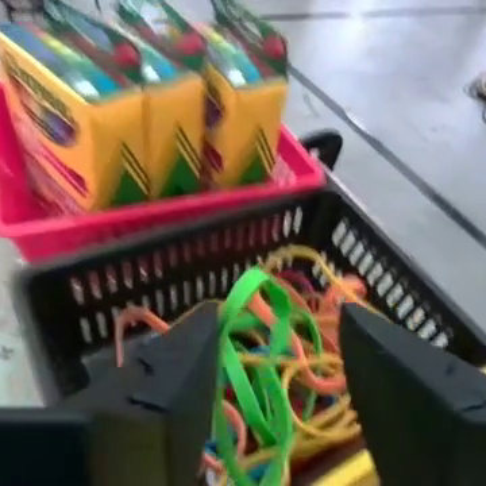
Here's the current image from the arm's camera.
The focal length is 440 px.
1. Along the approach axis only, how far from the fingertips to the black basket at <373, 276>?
Approximately 94 millimeters.
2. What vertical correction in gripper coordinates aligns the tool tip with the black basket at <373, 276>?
Down 31 millimeters.
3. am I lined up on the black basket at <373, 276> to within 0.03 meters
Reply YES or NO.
NO.
